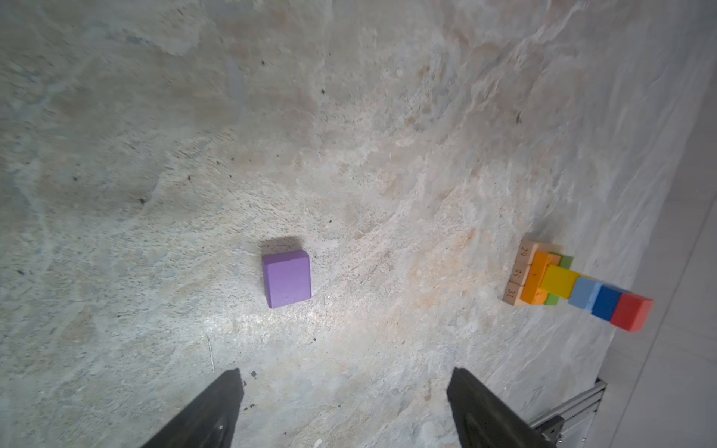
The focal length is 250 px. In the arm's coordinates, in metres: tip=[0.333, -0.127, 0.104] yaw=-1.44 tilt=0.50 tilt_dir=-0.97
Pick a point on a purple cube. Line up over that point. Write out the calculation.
Purple cube: at (287, 271)
Going straight down, the gripper lands at: (288, 290)
Error right in the image ≈ 0.001 m
Error up in the image ≈ 0.013 m
Image right, in the arm's axes = (cos(yaw), sin(yaw)) = (cos(-1.44), sin(-1.44)) = (0.130, -0.991)
Image up, in the arm's axes = (-sin(yaw), cos(yaw)) = (0.991, 0.130)
Move = error right × image right + error up × image up = 0.001 × (0.130, -0.991) + 0.013 × (0.991, 0.130) = (0.013, 0.001) m
New position = tip + move = (0.333, -0.127) + (0.013, 0.001) = (0.346, -0.126) m
Distance to move = √(0.013² + 0.001²) = 0.013 m
Lined up already (within 0.02 m)? 0.013 < 0.02, so yes
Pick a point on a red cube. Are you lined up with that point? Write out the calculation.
Red cube: at (631, 314)
Going straight down, the gripper lands at: (288, 290)
Error right in the image ≈ 0.301 m
Error up in the image ≈ -0.048 m
Image right, in the arm's axes = (cos(yaw), sin(yaw)) = (cos(-1.44), sin(-1.44)) = (0.130, -0.991)
Image up, in the arm's axes = (-sin(yaw), cos(yaw)) = (0.991, 0.130)
Move = error right × image right + error up × image up = 0.301 × (0.130, -0.991) + (-0.048) × (0.991, 0.130) = (-0.008, -0.305) m
New position = tip + move = (0.333, -0.127) + (-0.008, -0.305) = (0.325, -0.432) m
Distance to move = √((-0.008)² + (-0.305)²) = 0.305 m
Lined up (within 0.02 m)? 0.305 ≥ 0.02, so no
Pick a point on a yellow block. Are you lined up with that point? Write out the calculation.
Yellow block: at (558, 280)
Going straight down, the gripper lands at: (288, 290)
Error right in the image ≈ 0.290 m
Error up in the image ≈ -0.035 m (measured in the arm's xy plane; from this camera angle, the point appears above the landing spot)
Image right, in the arm's axes = (cos(yaw), sin(yaw)) = (cos(-1.44), sin(-1.44)) = (0.130, -0.991)
Image up, in the arm's axes = (-sin(yaw), cos(yaw)) = (0.991, 0.130)
Move = error right × image right + error up × image up = 0.290 × (0.130, -0.991) + (-0.035) × (0.991, 0.130) = (0.003, -0.292) m
New position = tip + move = (0.333, -0.127) + (0.003, -0.292) = (0.336, -0.419) m
Distance to move = √(0.003² + (-0.292)²) = 0.292 m
Lined up (within 0.02 m)? 0.292 ≥ 0.02, so no
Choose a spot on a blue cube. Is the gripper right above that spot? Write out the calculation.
Blue cube: at (583, 296)
Going straight down, the gripper lands at: (288, 290)
Error right in the image ≈ 0.288 m
Error up in the image ≈ -0.042 m
Image right, in the arm's axes = (cos(yaw), sin(yaw)) = (cos(-1.44), sin(-1.44)) = (0.130, -0.991)
Image up, in the arm's axes = (-sin(yaw), cos(yaw)) = (0.991, 0.130)
Move = error right × image right + error up × image up = 0.288 × (0.130, -0.991) + (-0.042) × (0.991, 0.130) = (-0.004, -0.291) m
New position = tip + move = (0.333, -0.127) + (-0.004, -0.291) = (0.329, -0.418) m
Distance to move = √((-0.004)² + (-0.291)²) = 0.291 m
Lined up (within 0.02 m)? 0.291 ≥ 0.02, so no
